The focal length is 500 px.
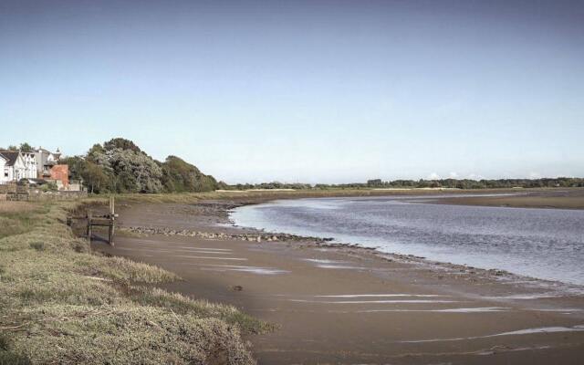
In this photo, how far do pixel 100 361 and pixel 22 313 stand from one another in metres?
2.61

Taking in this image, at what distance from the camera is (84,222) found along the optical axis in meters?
35.2

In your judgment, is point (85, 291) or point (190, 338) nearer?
point (190, 338)

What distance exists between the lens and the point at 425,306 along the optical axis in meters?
13.1

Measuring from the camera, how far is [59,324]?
805 centimetres

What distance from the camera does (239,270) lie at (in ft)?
61.2

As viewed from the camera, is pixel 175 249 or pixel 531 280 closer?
pixel 531 280

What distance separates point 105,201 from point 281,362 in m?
55.6

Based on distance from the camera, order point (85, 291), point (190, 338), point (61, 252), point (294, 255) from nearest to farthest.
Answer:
point (190, 338) < point (85, 291) < point (61, 252) < point (294, 255)

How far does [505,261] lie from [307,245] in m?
10.6

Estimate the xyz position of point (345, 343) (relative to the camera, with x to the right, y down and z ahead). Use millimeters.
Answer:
(1027, 3099, 9656)

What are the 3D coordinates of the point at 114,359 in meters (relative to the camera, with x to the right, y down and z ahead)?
(-2.47, 2.47, 6.99)

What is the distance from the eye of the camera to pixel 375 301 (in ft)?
44.6

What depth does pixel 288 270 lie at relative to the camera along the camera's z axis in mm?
19281

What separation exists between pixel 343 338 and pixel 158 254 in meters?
14.2

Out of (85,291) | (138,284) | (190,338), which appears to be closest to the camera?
(190,338)

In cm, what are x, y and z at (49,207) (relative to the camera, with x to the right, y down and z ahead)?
(-1964, 203, 4069)

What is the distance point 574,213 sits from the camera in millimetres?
54312

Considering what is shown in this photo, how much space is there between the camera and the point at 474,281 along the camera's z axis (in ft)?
56.5

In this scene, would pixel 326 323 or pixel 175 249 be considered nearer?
pixel 326 323

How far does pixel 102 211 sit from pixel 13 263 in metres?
35.2

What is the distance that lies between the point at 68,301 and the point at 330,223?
38669mm

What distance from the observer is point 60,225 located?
90.2ft
